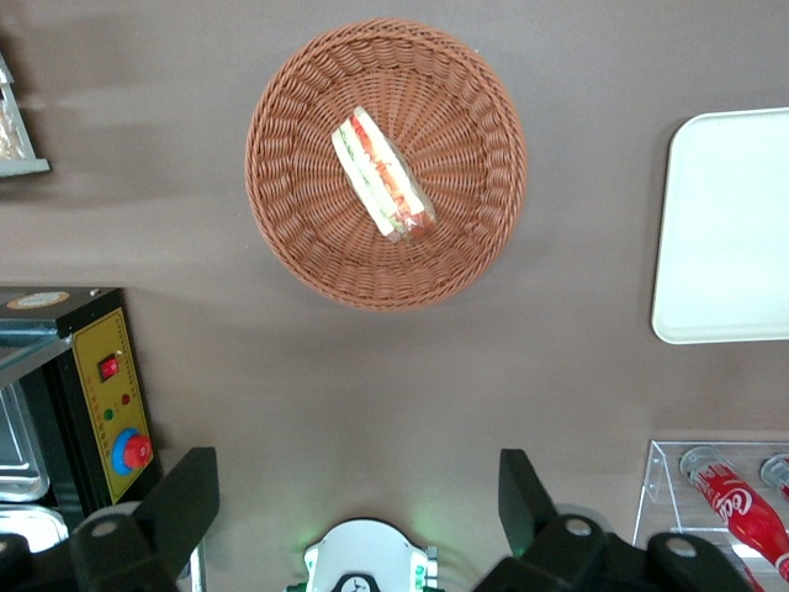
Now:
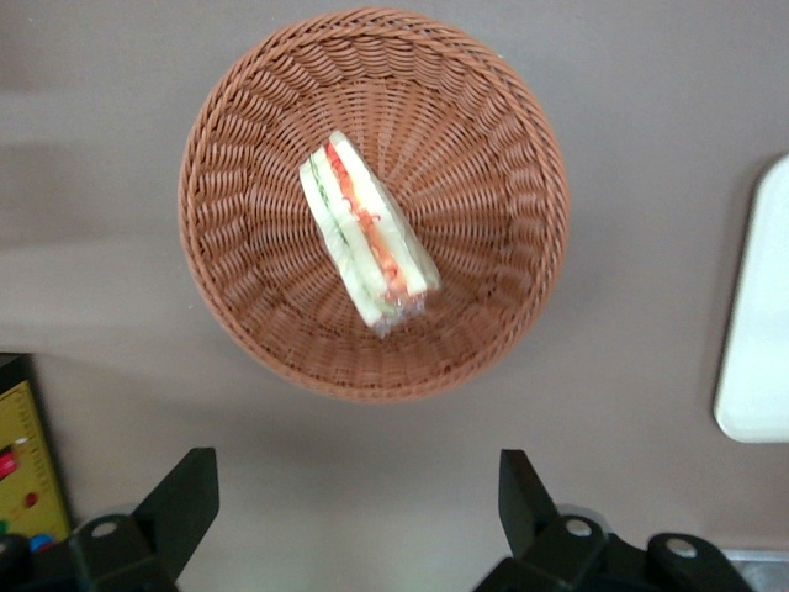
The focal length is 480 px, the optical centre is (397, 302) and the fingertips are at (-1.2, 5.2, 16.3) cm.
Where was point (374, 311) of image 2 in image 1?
[388, 226]
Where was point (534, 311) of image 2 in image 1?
[504, 236]
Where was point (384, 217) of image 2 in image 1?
[394, 164]
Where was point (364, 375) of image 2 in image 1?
[380, 291]
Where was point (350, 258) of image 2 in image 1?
[370, 192]
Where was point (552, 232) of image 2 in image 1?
[515, 176]
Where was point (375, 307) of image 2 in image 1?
[389, 223]
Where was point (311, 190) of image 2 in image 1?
[341, 149]
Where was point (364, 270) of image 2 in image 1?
[380, 199]
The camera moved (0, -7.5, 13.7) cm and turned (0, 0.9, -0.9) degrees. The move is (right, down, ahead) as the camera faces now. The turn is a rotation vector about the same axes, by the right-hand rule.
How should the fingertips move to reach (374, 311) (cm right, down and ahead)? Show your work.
Same point in image 1: (388, 226)
Lens distortion: small
Corrected for the turn = (388, 226) rotated by (0, -0.9, 0.9) degrees = (382, 226)
Disparity in y = 226 - 311 = -85 px
Pixels from centre = 226 - 302 = -76 px
Depth = (focal length * move down - pixels from centre * move ahead) / disparity = (480 * (-7.5) - (-76) * 13.7) / (-85) = (-3600 - (-1041.2)) / (-85) = -2558.8 / (-85) = 30.1 cm
Right of the camera = (x - centre x) * depth / focal length = (374 - 397) * 30.1 / 480 = -1.4 cm
Down from the camera = (y - centre y) * depth / focal length = (311 - 302) * 30.1 / 480 = 0.6 cm
From the fingertips = (right, down, depth) - fingertips = (-1.4, 0.6, 30.1) - (-1.2, 5.2, 16.3) = (-0.2, -4.6, 13.8) cm
If I closed now, would that point be between the fingertips? no
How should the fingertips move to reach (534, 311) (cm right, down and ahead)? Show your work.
Same point in image 1: (504, 236)
Lens distortion: small
Corrected for the turn = (504, 236) rotated by (0, -0.9, 0.9) degrees = (497, 238)
Disparity in y = 238 - 311 = -73 px
Pixels from centre = 238 - 302 = -64 px
Depth = (focal length * move down - pixels from centre * move ahead) / disparity = (480 * (-7.5) - (-64) * 13.7) / (-73) = (-3600 - (-876.8)) / (-73) = -2723.2 / (-73) = 37.3 cm
Right of the camera = (x - centre x) * depth / focal length = (534 - 397) * 37.3 / 480 = 10.6 cm
Down from the camera = (y - centre y) * depth / focal length = (311 - 302) * 37.3 / 480 = 0.7 cm
From the fingertips = (right, down, depth) - fingertips = (10.6, 0.7, 37.3) - (-1.2, 5.2, 16.3) = (11.8, -4.5, 21.0) cm
If I closed now, would that point be between the fingertips? no
